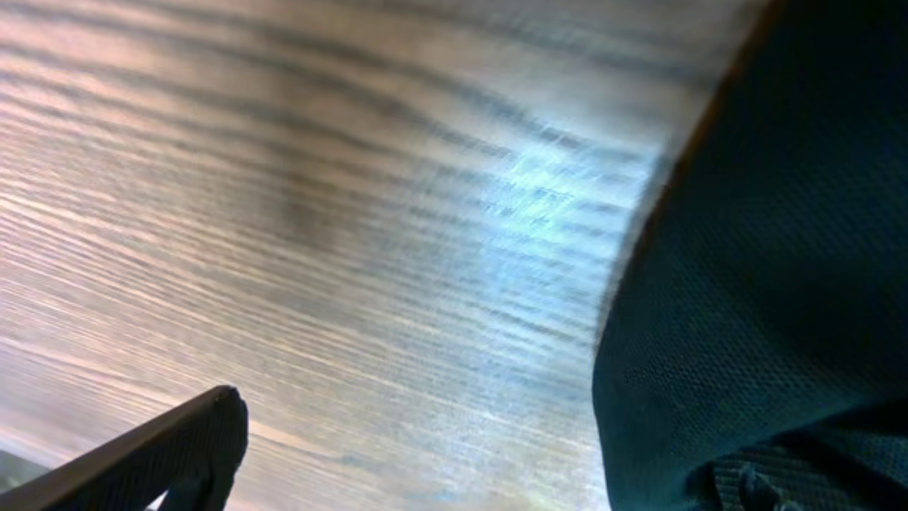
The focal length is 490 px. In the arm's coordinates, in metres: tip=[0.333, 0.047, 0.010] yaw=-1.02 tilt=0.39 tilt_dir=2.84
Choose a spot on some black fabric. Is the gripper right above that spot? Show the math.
Black fabric: at (784, 324)
Going straight down, the gripper lands at: (500, 346)
Gap right in the picture ≈ 0.043 m
Gap up in the picture ≈ 0.034 m
Picture right, in the arm's axes = (cos(yaw), sin(yaw)) = (cos(-1.02), sin(-1.02)) = (0.523, -0.852)
Picture up, in the arm's axes = (-sin(yaw), cos(yaw)) = (0.852, 0.523)
Move = gap right × picture right + gap up × picture up = 0.043 × (0.523, -0.852) + 0.034 × (0.852, 0.523) = (0.051, -0.019) m
Goal = tip + move = (0.333, 0.047) + (0.051, -0.019) = (0.384, 0.028) m
Length of the move = √(0.051² + (-0.019)²) = 0.054 m
Lined up (within 0.02 m)? 0.054 ≥ 0.02, so no
